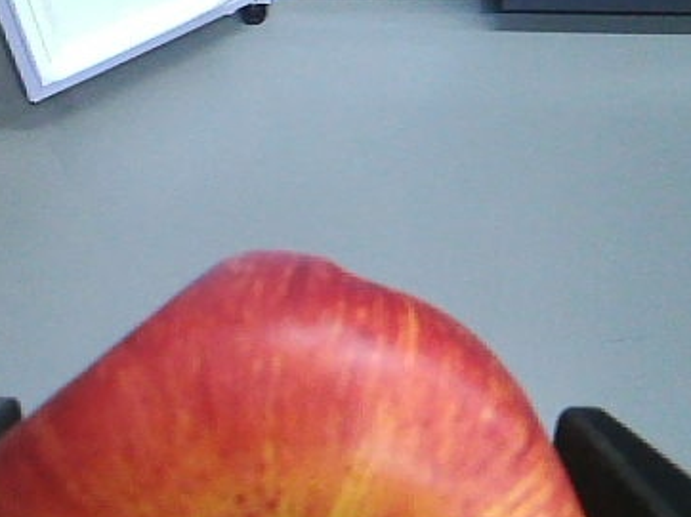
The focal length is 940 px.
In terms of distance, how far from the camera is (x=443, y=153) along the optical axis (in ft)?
4.454

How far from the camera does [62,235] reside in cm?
127.0

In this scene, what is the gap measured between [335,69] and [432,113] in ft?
0.548

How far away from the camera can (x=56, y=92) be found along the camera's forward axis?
52.03 inches

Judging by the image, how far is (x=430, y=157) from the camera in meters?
1.353

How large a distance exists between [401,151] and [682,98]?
0.428 meters

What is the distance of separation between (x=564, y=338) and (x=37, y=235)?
0.712 metres

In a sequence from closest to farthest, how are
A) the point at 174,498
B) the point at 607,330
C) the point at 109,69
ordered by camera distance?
the point at 174,498, the point at 607,330, the point at 109,69

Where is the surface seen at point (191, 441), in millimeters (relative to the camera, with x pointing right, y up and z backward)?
(-15, -18, -89)

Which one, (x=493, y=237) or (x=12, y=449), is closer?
(x=12, y=449)

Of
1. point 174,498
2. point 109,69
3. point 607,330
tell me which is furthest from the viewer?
point 109,69

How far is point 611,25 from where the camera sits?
1.492m

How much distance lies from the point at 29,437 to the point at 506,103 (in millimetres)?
1362

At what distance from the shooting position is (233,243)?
50.14 inches

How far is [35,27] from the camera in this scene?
47.93 inches

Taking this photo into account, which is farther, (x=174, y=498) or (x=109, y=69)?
(x=109, y=69)

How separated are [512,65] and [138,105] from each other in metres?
0.569

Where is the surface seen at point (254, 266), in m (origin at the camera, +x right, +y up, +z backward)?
(-0.011, -0.001, -0.110)

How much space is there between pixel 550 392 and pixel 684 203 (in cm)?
35.5

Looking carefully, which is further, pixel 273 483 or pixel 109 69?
pixel 109 69

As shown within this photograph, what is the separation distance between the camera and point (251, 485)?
0.291 feet

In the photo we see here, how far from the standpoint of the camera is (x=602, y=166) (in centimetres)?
135.2

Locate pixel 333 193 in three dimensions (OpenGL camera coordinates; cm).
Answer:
(-1.8, 9.1, -131.6)
